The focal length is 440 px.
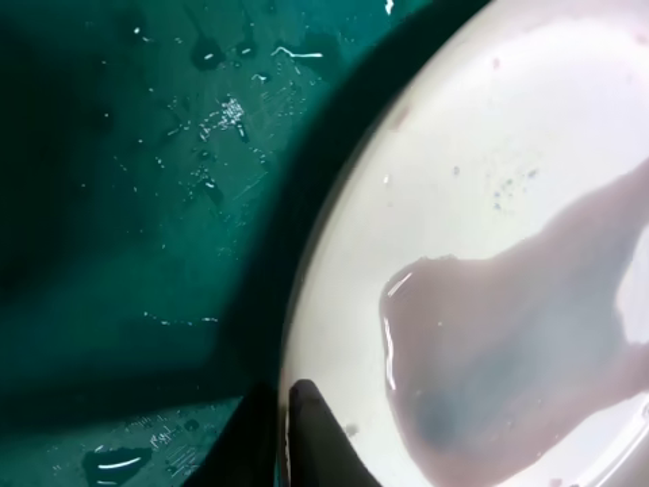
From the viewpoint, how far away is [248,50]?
0.278 ft

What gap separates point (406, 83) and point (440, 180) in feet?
0.082

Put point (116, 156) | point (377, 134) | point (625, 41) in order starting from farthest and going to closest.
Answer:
1. point (625, 41)
2. point (377, 134)
3. point (116, 156)

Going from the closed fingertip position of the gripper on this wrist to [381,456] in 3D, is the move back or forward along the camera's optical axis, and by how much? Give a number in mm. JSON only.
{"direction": "forward", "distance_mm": 33}

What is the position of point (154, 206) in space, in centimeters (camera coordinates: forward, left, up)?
(8.3, 3.3, 0.7)

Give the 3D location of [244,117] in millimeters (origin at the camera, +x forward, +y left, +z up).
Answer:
(87, 16, 25)

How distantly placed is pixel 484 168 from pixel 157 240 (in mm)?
83

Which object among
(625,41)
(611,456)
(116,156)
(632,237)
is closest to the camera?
(116,156)

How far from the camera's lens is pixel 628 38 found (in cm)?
12.6

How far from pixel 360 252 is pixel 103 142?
0.060m

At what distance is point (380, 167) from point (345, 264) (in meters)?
0.024

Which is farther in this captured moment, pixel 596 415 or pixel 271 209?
pixel 596 415

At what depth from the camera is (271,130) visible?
0.090 metres

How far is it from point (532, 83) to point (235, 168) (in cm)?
7.9

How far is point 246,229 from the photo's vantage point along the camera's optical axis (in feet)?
0.305

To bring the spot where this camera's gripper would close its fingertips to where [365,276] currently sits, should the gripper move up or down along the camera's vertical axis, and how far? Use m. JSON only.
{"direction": "up", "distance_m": 0.026}

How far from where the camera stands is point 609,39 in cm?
12.3

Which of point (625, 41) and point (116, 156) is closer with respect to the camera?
point (116, 156)

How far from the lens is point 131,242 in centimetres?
8.3

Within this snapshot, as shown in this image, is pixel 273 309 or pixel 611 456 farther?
pixel 611 456

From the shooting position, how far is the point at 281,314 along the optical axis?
10.1 cm

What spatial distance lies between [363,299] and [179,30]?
7.1cm

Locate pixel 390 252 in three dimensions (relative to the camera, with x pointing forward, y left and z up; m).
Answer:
(0.109, -0.016, -0.002)

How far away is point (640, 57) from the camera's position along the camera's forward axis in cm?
13.1

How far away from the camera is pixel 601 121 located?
13.2cm

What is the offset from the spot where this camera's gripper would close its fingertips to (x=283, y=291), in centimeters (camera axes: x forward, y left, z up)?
(0.5, 0.0, 2.3)

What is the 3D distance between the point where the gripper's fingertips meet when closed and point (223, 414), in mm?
16
